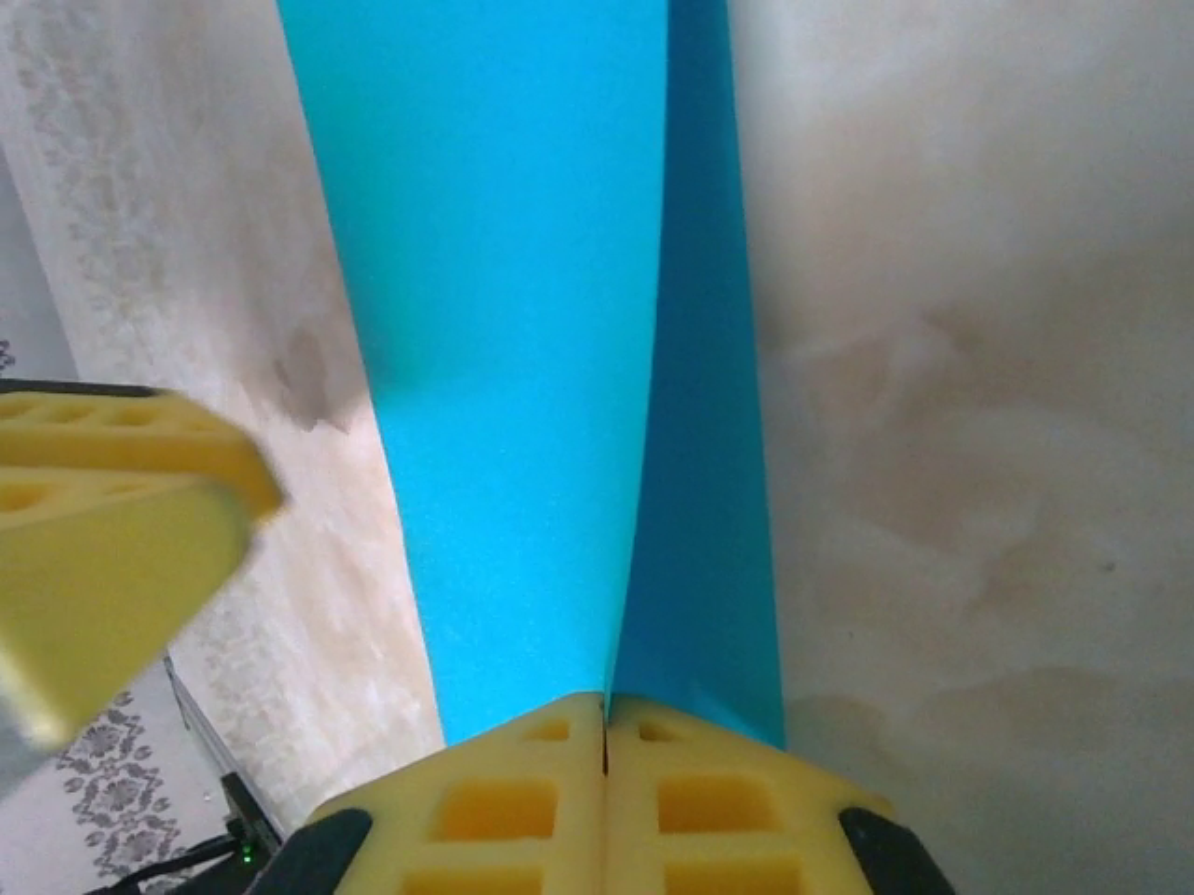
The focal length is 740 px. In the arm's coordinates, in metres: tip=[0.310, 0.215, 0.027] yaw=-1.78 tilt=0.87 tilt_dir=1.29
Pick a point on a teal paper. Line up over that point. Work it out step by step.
Teal paper: at (487, 135)
Where the gripper would land: (671, 689)
Gap right in the picture ≈ -0.038 m
Gap up in the picture ≈ 0.071 m
Picture right, in the arm's axes = (cos(yaw), sin(yaw)) = (cos(-1.78), sin(-1.78)) = (-0.208, -0.978)
Picture up, in the arm's axes = (-sin(yaw), cos(yaw)) = (0.978, -0.208)
Move = gap right × picture right + gap up × picture up = -0.038 × (-0.208, -0.978) + 0.071 × (0.978, -0.208) = (0.077, 0.022) m
Target = tip + move = (0.310, 0.215) + (0.077, 0.022) = (0.387, 0.237) m
Distance to move = √(0.077² + 0.022²) = 0.080 m
Lined up already (within 0.02 m)? 0.080 ≥ 0.02, so no
